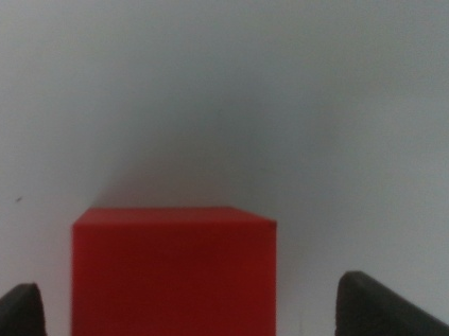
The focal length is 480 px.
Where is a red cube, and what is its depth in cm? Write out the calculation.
Position in the image: (173, 292)
Edges: (71, 294), (275, 294)
Span in pixels = 275 − 71 = 204 px
Physical span ≈ 5.1 cm
Distance from the camera = focal length × physical span / span in pixels = 480 × 5.1 / 204 = 12.0 cm
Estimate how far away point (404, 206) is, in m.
0.176
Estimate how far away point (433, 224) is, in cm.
17.7
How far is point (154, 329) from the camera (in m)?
0.118
